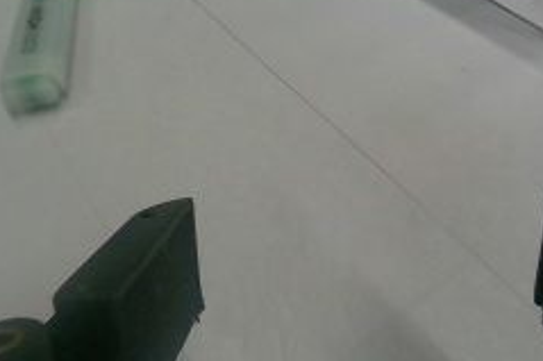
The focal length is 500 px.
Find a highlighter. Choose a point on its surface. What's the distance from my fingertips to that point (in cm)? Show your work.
Where the fingertips would meet: pixel (363, 230), depth ≈ 11.2 cm
Highlighter: pixel (44, 26), depth ≈ 22.1 cm
Ahead = object depth - fingertip depth = 22.1 - 11.2 = 10.9 cm
Right of the fingertips ≈ -13.5 cm
Down from the fingertips ≈ -8.6 cm
Straight-line distance = sqrt(ahead^2 + right^2 + down^2) = sqrt(10.9^2 + (-13.5)^2 + (-8.6)^2) = 19.4 cm
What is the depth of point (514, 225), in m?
0.173
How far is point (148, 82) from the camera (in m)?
0.221
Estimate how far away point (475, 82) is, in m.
0.212
